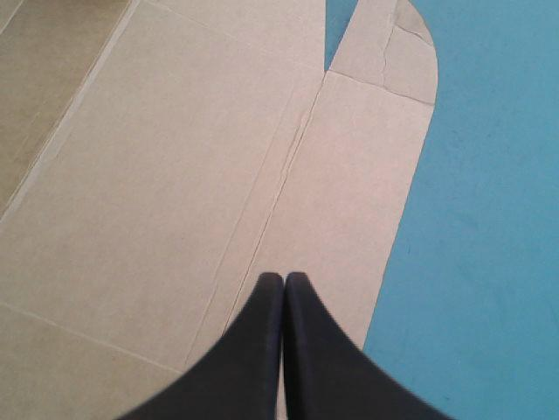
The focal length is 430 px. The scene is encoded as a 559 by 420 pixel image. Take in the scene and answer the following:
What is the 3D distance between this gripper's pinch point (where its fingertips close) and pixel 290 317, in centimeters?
2.8

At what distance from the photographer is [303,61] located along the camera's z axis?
383mm

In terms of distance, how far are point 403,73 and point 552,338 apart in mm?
241

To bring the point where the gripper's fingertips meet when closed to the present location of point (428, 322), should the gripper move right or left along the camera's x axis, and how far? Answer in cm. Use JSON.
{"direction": "right", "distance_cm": 11.0}

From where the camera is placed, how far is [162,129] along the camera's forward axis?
359mm

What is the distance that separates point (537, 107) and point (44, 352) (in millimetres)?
438

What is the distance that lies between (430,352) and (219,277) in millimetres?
163

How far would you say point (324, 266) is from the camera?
1.088ft

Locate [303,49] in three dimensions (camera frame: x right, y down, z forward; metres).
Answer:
(0.022, -0.125, 0.387)

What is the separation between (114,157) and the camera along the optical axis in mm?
350

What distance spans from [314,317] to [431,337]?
0.860 feet

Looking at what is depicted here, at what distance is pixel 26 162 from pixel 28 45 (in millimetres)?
109

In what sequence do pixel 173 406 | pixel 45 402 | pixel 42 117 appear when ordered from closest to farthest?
1. pixel 173 406
2. pixel 45 402
3. pixel 42 117

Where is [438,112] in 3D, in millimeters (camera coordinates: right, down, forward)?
(139, -67, 375)

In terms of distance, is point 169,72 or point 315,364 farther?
point 169,72

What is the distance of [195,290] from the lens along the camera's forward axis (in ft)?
1.057

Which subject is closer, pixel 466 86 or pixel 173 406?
pixel 173 406

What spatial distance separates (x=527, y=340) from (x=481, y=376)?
46 millimetres

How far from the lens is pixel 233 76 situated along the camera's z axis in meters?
0.377

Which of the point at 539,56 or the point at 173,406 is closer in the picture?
the point at 173,406

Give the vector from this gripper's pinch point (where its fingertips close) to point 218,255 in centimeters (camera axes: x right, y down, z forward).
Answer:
(-4.7, 1.8, 20.8)

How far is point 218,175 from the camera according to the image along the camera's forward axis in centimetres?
35.0

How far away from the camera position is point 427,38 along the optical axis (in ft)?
1.299

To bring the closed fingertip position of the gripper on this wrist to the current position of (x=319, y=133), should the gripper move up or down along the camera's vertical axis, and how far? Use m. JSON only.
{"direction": "up", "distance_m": 0.080}

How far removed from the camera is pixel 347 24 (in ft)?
1.299

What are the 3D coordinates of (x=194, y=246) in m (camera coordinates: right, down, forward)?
(-0.065, 0.043, 0.332)

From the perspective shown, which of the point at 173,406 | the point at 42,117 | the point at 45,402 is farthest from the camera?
the point at 42,117
